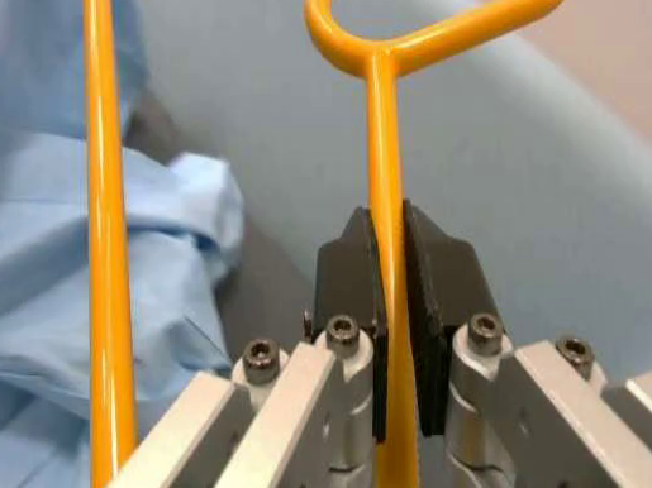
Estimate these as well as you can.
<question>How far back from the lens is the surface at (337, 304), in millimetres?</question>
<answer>Around 97 millimetres.</answer>
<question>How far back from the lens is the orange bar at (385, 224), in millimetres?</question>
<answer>Around 123 millimetres.</answer>
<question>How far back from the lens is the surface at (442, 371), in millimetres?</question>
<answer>Around 92 millimetres.</answer>
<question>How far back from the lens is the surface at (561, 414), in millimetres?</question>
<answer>Around 62 millimetres.</answer>
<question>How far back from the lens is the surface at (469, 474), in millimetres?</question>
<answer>Around 91 millimetres.</answer>
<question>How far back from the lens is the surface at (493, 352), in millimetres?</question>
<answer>Around 84 millimetres.</answer>
